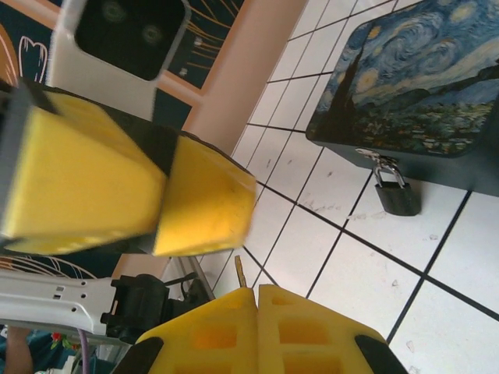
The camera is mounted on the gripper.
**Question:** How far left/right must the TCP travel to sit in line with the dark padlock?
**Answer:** Something like 0.123 m right.

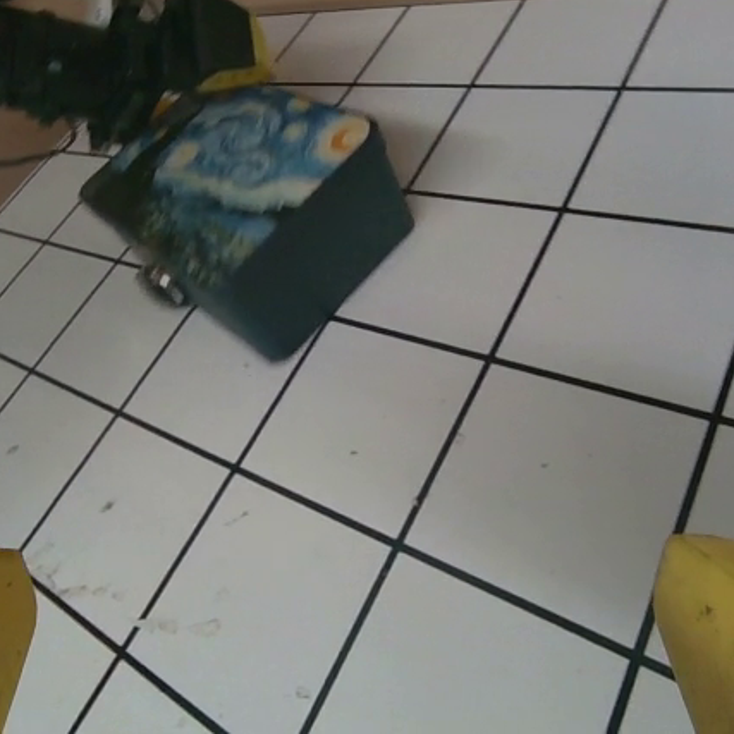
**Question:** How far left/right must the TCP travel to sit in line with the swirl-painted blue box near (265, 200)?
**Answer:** Something like 0.033 m left.

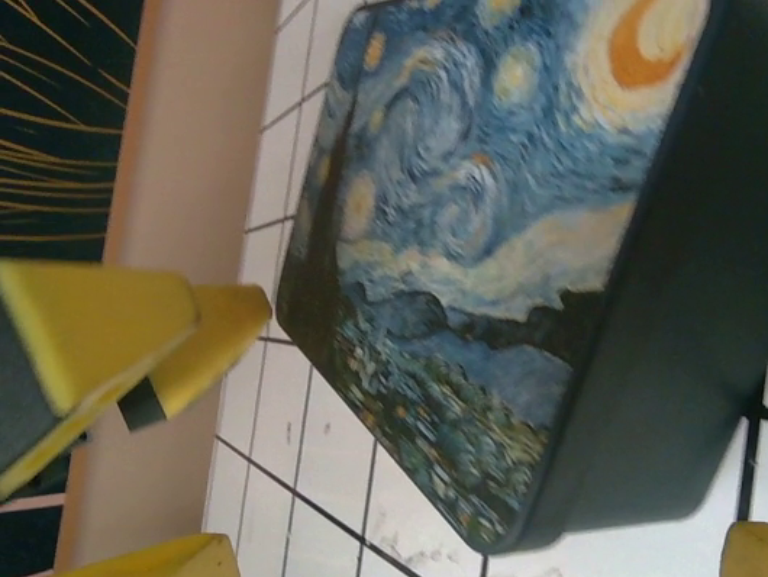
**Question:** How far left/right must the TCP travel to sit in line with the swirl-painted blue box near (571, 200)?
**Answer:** Something like 0.019 m right.

